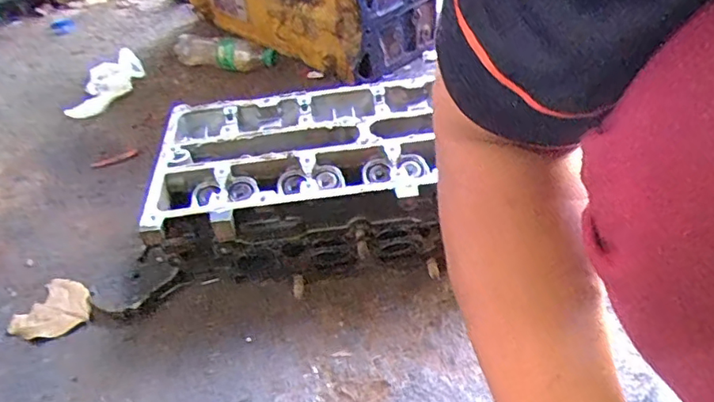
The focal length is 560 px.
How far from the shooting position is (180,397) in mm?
510

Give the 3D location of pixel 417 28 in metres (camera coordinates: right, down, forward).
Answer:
(0.099, -0.282, 0.921)

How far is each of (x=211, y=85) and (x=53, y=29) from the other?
1.739 ft

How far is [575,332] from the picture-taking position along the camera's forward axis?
28.8 cm

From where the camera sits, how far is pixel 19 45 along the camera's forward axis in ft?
4.09

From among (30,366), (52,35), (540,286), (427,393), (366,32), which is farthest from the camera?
(52,35)

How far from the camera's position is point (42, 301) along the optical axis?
0.61 m

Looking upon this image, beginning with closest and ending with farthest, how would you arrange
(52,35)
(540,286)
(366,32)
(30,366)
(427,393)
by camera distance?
(540,286)
(427,393)
(30,366)
(366,32)
(52,35)

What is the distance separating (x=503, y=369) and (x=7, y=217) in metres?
0.70

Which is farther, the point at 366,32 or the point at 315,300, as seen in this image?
the point at 366,32

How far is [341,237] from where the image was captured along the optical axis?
1.874 feet

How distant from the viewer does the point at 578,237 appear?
0.29 m

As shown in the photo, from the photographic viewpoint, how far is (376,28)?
0.87 m

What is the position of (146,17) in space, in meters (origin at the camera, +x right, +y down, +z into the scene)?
(-0.469, -0.409, 1.254)

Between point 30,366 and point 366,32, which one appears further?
point 366,32

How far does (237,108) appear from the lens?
660mm

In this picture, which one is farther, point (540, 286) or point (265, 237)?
point (265, 237)

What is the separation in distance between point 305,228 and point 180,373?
18.0 centimetres

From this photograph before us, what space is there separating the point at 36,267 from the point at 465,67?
0.58 m

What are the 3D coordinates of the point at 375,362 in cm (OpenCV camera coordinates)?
(1.7, 15.0, 52.2)

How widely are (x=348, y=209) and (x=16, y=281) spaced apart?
403mm

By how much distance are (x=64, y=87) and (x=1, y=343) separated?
2.019 feet

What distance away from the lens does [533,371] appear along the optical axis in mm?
291
